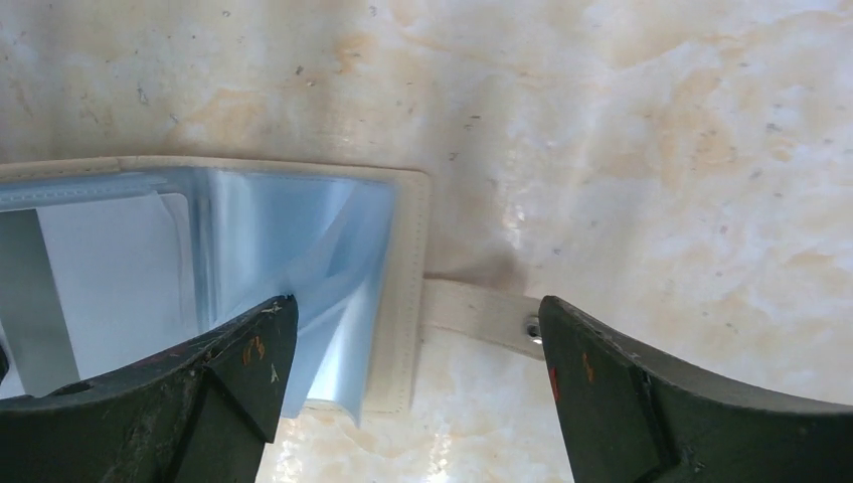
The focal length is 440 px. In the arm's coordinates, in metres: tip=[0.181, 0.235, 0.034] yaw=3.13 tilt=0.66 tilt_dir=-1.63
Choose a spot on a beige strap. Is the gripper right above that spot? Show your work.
Beige strap: pixel (473, 306)
Spot straight below the gripper: (413, 285)
Offset right in the image ≈ 0.024 m
Offset up in the image ≈ -0.010 m
Image right, in the arm's axes = (cos(yaw), sin(yaw)) = (cos(3.13), sin(3.13)) = (-1.000, 0.012)
Image up, in the arm's axes = (-sin(yaw), cos(yaw)) = (-0.012, -1.000)
Move = offset right × image right + offset up × image up = 0.024 × (-1.000, 0.012) + (-0.010) × (-0.012, -1.000) = (-0.024, 0.010) m
Goal = tip + move = (0.181, 0.235) + (-0.024, 0.010) = (0.157, 0.245) m
Length of the move = √((-0.024)² + 0.010²) = 0.026 m
Lined up (within 0.02 m)? 0.026 ≥ 0.02, so no
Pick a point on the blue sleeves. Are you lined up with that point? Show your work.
Blue sleeves: pixel (302, 242)
Spot straight below the gripper: (413, 285)
Offset right in the image ≈ -0.041 m
Offset up in the image ≈ 0.019 m
Image right, in the arm's axes = (cos(yaw), sin(yaw)) = (cos(3.13), sin(3.13)) = (-1.000, 0.012)
Image up, in the arm's axes = (-sin(yaw), cos(yaw)) = (-0.012, -1.000)
Move = offset right × image right + offset up × image up = -0.041 × (-1.000, 0.012) + 0.019 × (-0.012, -1.000) = (0.041, -0.019) m
Goal = tip + move = (0.181, 0.235) + (0.041, -0.019) = (0.222, 0.216) m
Length of the move = √(0.041² + (-0.019)²) = 0.045 m
Lined up (within 0.02 m)? 0.045 ≥ 0.02, so no
